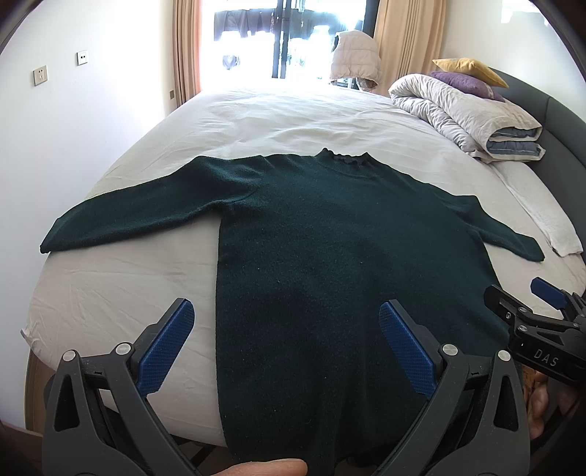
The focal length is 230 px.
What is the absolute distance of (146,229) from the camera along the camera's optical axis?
0.273 m

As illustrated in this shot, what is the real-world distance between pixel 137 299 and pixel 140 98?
202.9 cm

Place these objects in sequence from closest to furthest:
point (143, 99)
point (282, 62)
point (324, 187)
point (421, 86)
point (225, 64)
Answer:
1. point (324, 187)
2. point (421, 86)
3. point (143, 99)
4. point (282, 62)
5. point (225, 64)

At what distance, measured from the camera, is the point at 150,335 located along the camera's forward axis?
73mm

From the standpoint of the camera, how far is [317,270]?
0.826 ft

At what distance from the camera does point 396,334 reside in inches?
3.44

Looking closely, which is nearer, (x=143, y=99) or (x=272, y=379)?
(x=272, y=379)

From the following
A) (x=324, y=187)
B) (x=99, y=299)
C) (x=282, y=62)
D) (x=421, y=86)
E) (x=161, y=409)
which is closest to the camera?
(x=161, y=409)

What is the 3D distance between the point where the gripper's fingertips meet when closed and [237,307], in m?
0.106

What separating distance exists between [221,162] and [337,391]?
37.7 centimetres

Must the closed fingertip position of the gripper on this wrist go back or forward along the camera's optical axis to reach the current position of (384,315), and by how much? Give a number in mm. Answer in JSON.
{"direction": "back", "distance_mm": 27}

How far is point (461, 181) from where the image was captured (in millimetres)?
526

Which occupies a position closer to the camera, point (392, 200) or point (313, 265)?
point (313, 265)

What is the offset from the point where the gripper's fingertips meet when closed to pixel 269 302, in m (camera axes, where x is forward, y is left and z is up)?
(0.091, 0.018, -0.033)

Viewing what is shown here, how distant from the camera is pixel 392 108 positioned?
43.20 inches

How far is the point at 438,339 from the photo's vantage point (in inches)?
7.84

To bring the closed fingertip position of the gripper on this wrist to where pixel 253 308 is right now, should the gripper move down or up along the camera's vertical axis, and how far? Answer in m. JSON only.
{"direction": "down", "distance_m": 0.038}

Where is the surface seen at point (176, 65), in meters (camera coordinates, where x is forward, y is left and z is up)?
(1.674, 1.165, 1.788)

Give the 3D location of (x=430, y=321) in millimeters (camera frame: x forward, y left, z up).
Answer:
(215, -167, -101)

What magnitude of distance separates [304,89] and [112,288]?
130.0 centimetres

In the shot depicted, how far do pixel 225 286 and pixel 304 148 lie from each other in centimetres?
38.1

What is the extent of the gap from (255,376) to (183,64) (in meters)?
2.672

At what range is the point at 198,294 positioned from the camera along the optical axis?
0.228m

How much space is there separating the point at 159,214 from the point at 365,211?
1.024 ft

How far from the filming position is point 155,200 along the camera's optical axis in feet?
1.034

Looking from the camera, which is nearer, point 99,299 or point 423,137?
point 99,299

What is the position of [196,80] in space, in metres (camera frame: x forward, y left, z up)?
(1.896, 0.991, 1.685)
